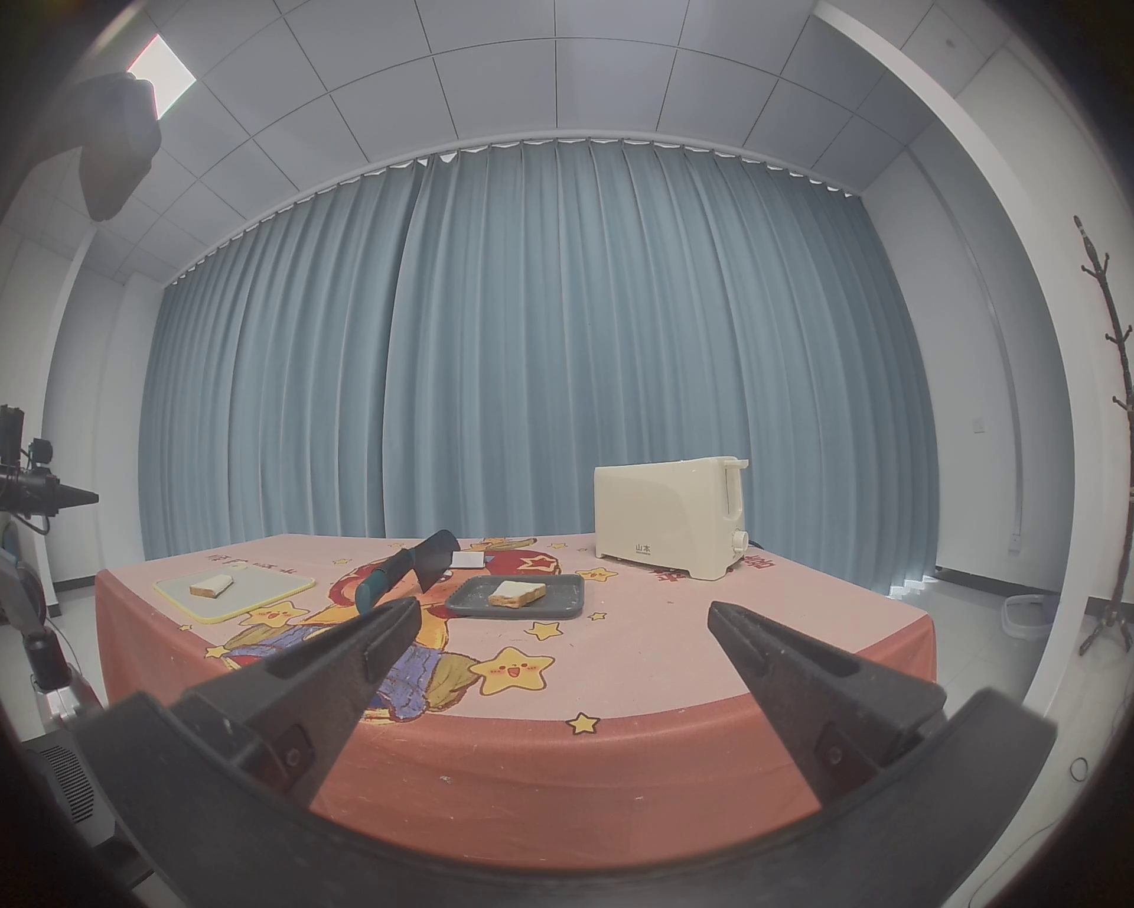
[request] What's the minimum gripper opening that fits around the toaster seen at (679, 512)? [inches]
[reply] 5.9 inches
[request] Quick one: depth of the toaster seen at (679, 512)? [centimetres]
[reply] 39.7 centimetres
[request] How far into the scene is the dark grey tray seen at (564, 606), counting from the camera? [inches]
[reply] 12.7 inches
